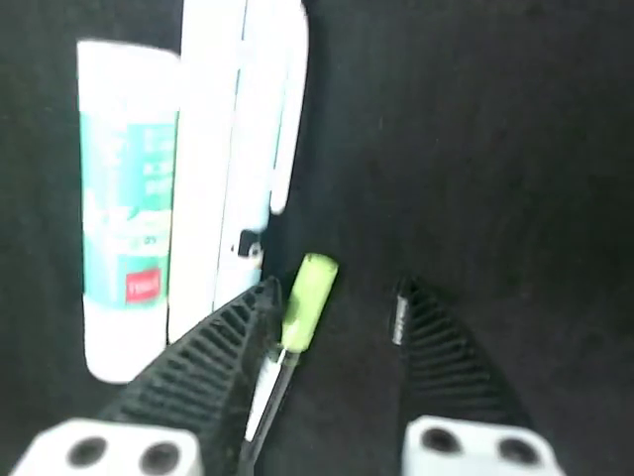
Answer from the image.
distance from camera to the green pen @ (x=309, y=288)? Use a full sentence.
From the viewpoint of this photo, the green pen @ (x=309, y=288) is 119 millimetres away.

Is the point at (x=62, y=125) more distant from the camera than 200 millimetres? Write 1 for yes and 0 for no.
0

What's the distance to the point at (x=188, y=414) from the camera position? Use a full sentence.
The range from the camera to the point at (x=188, y=414) is 86 millimetres.

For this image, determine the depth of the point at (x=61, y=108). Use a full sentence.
The range from the camera to the point at (x=61, y=108) is 106 millimetres.

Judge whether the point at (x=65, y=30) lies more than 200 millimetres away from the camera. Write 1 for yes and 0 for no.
0

